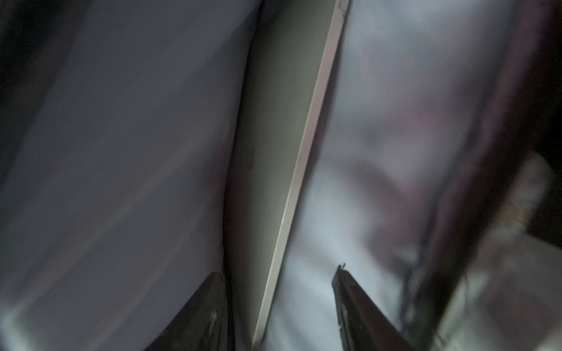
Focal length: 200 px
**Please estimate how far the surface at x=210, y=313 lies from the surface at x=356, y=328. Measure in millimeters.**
50 millimetres.

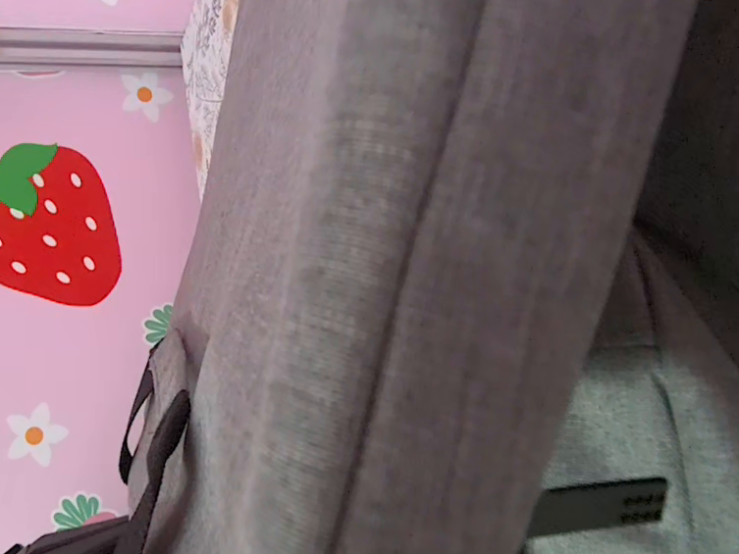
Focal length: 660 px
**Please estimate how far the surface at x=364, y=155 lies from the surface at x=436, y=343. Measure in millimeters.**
17 millimetres.

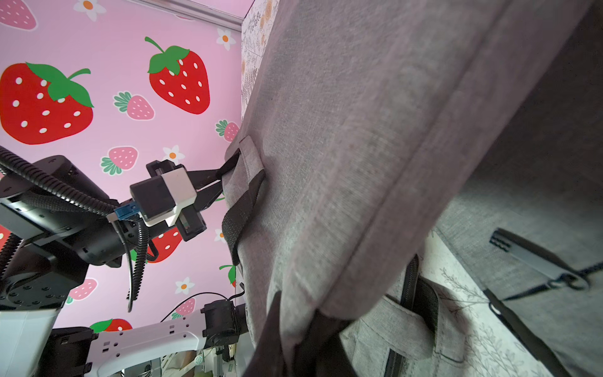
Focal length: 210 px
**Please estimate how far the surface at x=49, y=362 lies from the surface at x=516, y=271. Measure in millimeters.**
563 millimetres.

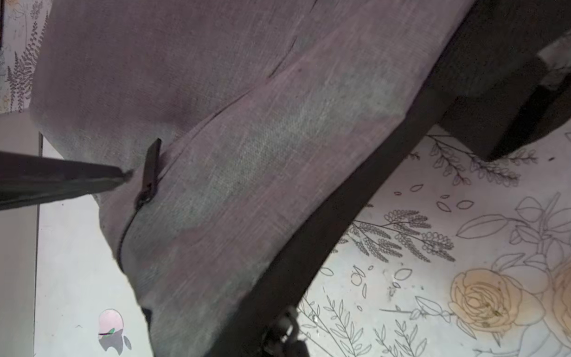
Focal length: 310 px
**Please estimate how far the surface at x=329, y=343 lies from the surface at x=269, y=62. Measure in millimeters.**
139 millimetres.

